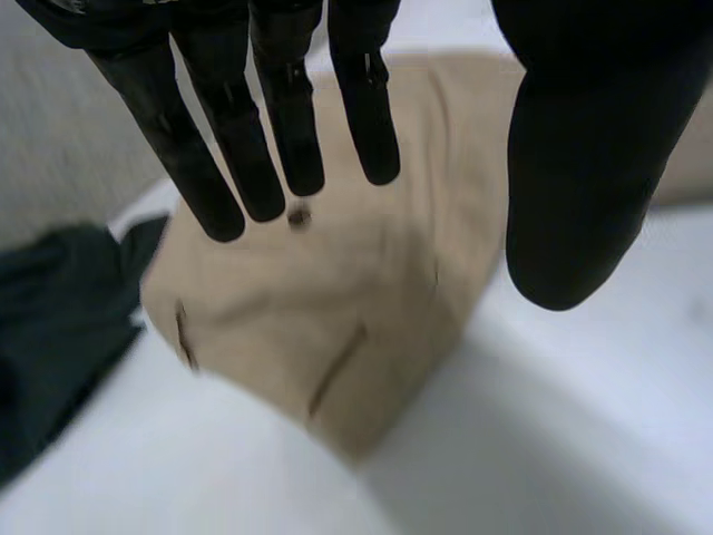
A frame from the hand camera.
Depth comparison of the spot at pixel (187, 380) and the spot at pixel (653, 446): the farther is the spot at pixel (187, 380).
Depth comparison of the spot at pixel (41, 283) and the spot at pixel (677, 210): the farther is the spot at pixel (41, 283).
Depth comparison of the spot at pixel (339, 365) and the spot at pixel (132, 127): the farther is the spot at pixel (132, 127).
